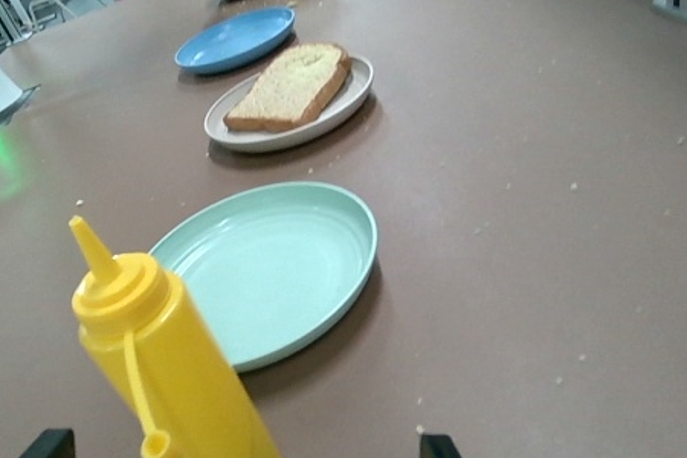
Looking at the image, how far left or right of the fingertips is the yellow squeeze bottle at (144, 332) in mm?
left 46
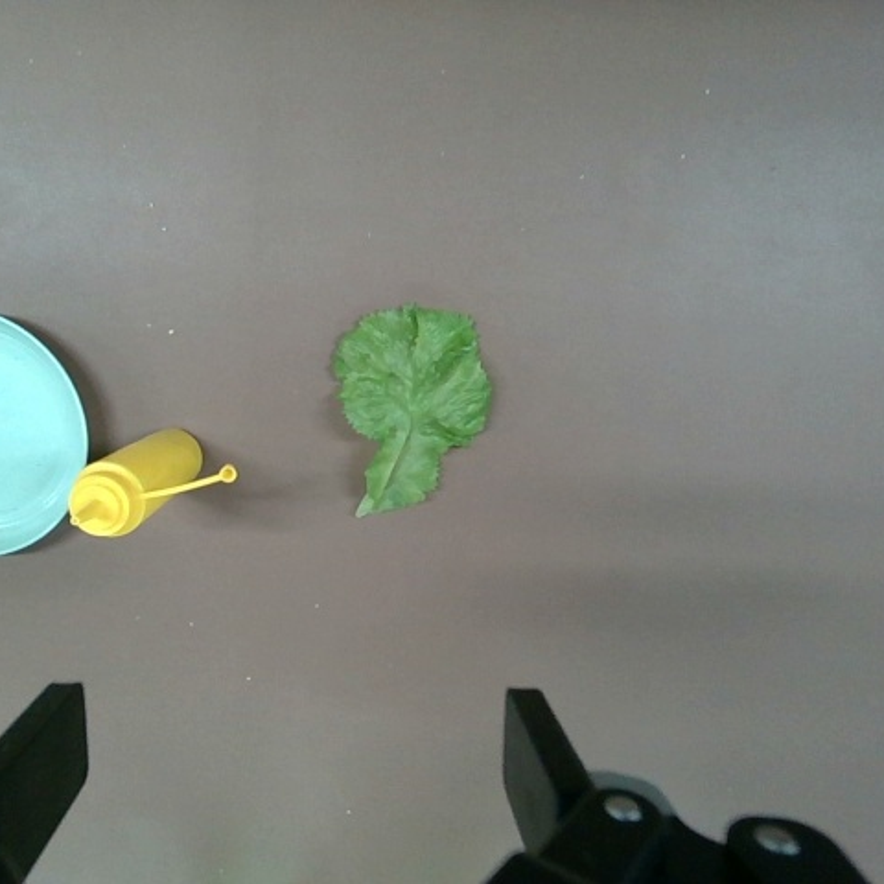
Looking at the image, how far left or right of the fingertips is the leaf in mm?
right 64
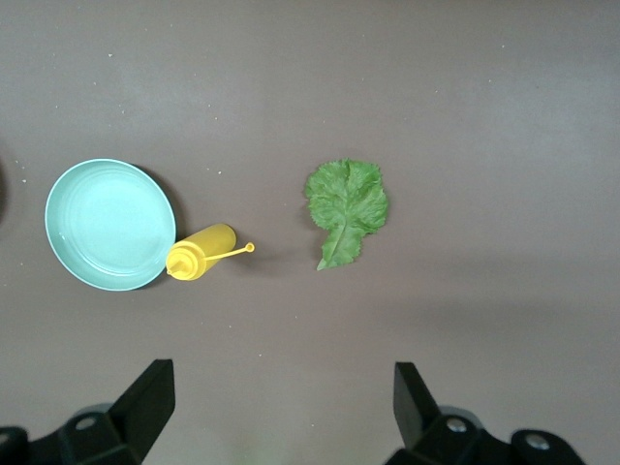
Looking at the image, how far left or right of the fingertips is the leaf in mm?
right 64
